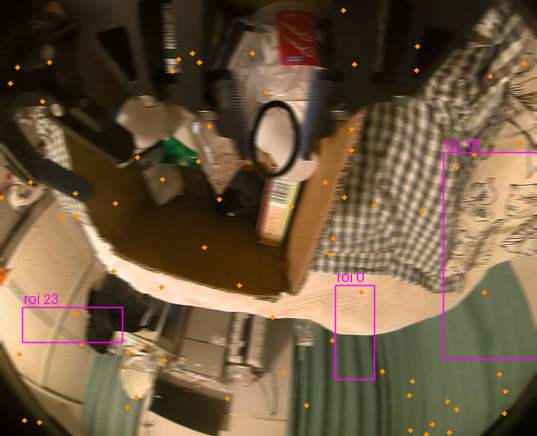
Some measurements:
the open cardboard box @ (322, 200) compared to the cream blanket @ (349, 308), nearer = the open cardboard box
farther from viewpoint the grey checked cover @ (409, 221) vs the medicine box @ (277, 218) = the grey checked cover
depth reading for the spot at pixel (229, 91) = 0.07 m
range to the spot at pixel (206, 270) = 0.20 m
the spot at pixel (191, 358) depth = 1.25 m
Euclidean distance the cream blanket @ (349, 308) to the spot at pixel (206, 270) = 0.33 m
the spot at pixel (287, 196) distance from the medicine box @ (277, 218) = 0.03 m
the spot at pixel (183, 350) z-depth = 1.30 m
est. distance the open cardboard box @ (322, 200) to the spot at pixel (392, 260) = 0.29 m
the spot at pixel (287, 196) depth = 0.20 m
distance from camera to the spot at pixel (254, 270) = 0.22 m
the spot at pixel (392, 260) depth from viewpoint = 0.33 m
